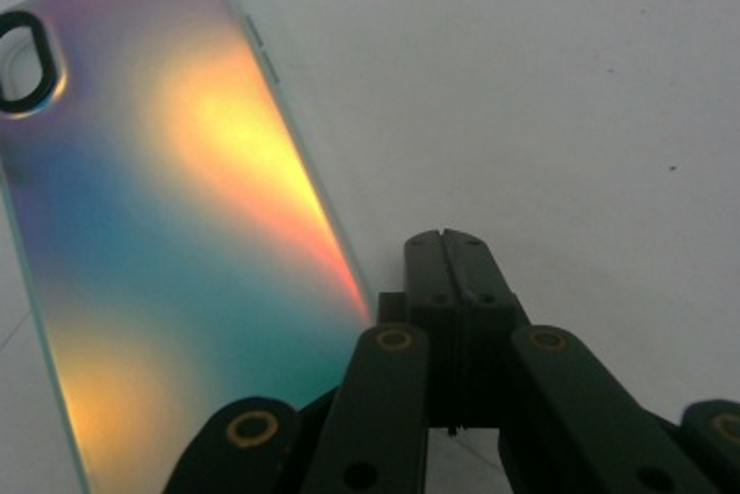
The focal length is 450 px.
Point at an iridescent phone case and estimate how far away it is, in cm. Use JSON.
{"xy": [200, 305], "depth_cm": 9.4}
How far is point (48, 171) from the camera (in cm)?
10.0
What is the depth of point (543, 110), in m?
0.121
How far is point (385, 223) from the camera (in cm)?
11.6
